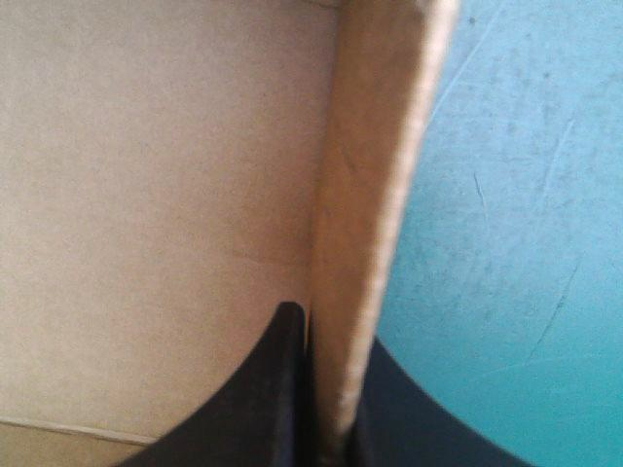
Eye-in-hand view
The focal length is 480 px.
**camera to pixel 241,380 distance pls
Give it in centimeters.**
Its depth is about 8.3 centimeters.

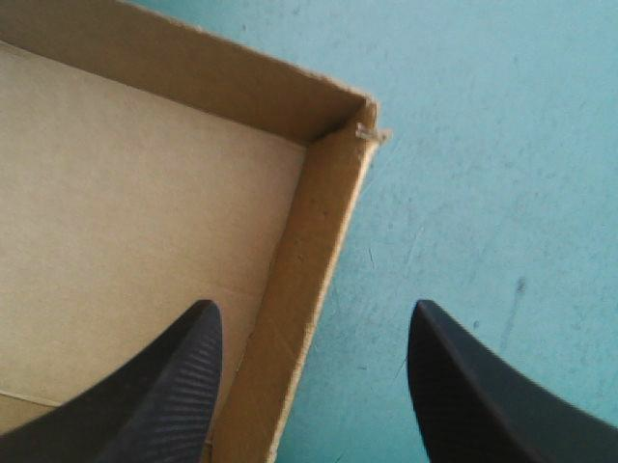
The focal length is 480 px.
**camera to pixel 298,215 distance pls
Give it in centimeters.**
Its depth is about 24.9 centimeters.

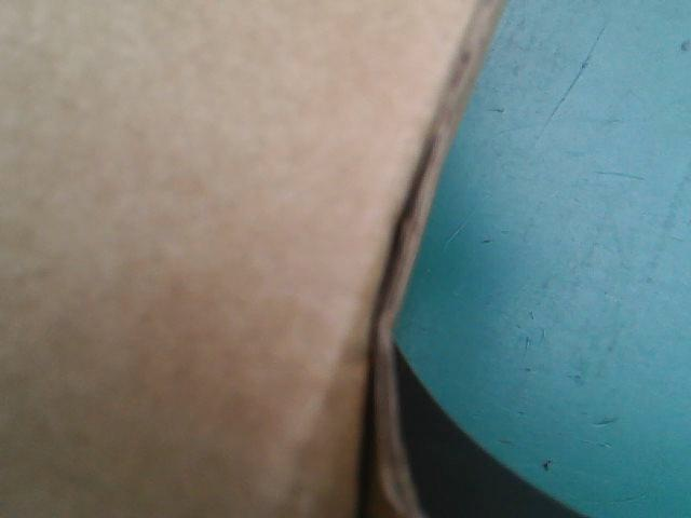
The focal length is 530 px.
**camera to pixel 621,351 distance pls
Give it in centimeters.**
Its depth is about 22.2 centimeters.

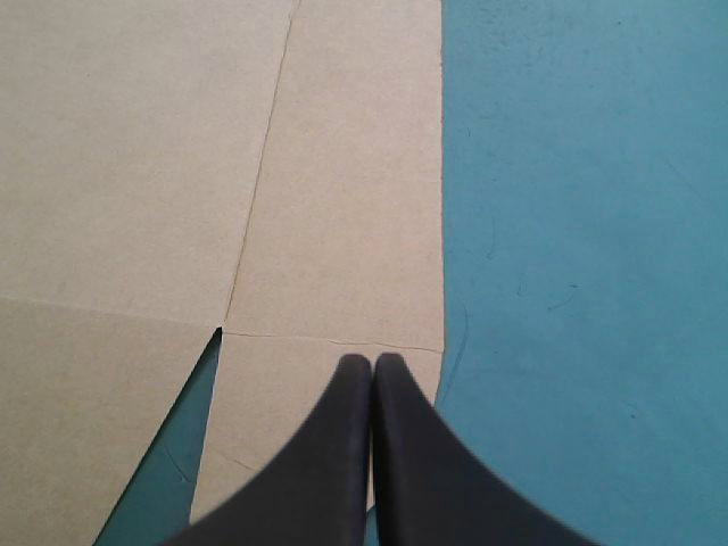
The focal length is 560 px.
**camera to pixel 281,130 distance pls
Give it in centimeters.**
Its depth is about 31.8 centimeters.

